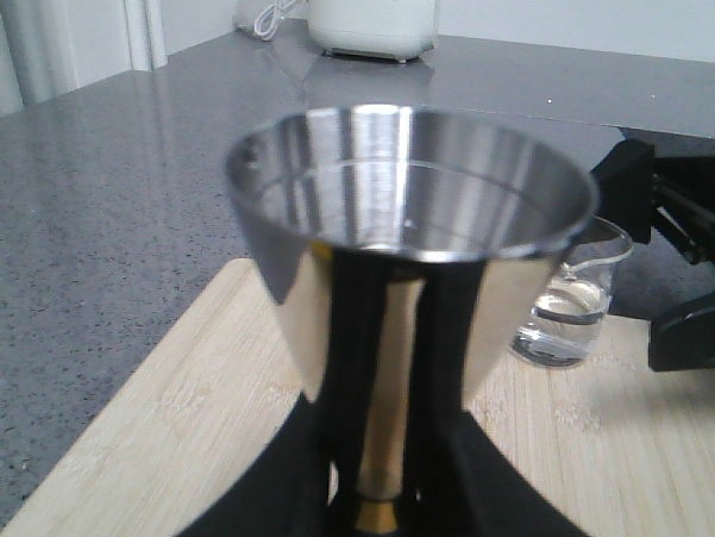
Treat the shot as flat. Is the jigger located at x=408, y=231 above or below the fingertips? Above.
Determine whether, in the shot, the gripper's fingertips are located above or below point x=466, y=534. Above.
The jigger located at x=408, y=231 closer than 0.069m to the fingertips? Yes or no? Yes.
